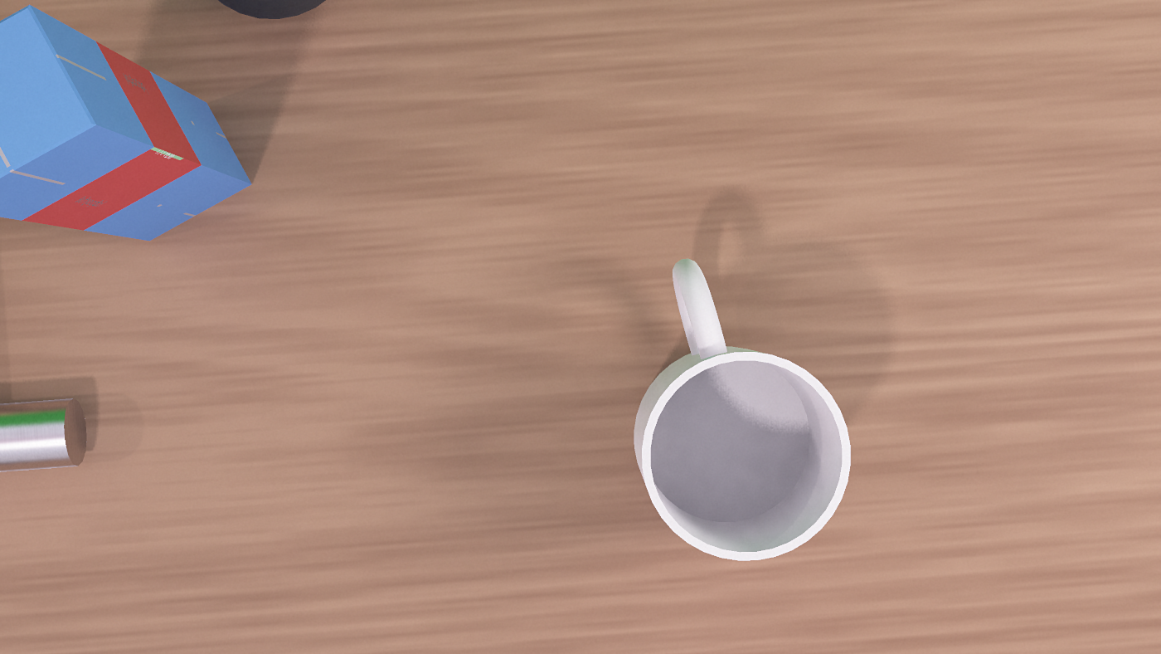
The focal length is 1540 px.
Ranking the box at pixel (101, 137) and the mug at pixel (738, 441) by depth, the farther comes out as the mug.
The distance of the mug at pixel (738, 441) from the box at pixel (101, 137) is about 11.4 in.
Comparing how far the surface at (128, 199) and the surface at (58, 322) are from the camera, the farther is the surface at (58, 322).
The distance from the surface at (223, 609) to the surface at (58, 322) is 5.3 in.
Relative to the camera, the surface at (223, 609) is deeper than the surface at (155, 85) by 3.5 in.
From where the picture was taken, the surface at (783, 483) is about 24.5 in away.
